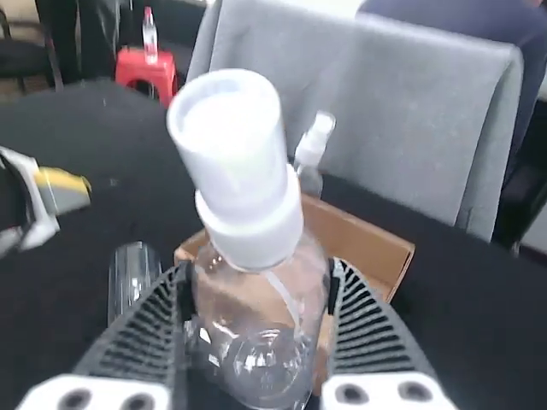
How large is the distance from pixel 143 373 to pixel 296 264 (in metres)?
0.05

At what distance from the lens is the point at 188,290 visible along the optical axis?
0.393 feet

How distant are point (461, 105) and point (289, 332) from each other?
472mm

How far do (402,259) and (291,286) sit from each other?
10.78 inches

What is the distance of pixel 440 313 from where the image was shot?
34.9cm

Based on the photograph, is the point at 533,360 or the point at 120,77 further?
the point at 120,77

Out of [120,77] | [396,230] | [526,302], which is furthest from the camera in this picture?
[120,77]

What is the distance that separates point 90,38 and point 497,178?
1.45m

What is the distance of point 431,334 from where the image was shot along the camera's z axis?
330 millimetres

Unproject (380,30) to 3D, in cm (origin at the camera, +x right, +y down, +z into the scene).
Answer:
(14.9, -22.8, 52.0)

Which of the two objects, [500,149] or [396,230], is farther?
[500,149]

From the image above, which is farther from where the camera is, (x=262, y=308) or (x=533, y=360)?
(x=533, y=360)

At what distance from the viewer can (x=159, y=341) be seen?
9.4 cm

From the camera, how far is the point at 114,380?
7.8 cm

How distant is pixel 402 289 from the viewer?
14.51 inches

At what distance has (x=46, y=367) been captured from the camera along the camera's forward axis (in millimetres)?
273

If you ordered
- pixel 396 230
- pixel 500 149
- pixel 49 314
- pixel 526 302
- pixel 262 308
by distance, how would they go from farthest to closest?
pixel 500 149, pixel 396 230, pixel 526 302, pixel 49 314, pixel 262 308

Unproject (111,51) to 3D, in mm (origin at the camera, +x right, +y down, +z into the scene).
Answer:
(-593, -558, 1457)

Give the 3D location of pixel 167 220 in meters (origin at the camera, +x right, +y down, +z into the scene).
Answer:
(-0.110, 0.023, 0.420)

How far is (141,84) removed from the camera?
154.0cm

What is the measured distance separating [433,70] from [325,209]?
0.26 m

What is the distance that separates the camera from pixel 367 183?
577 mm

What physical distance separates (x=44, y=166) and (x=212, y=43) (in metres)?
0.34
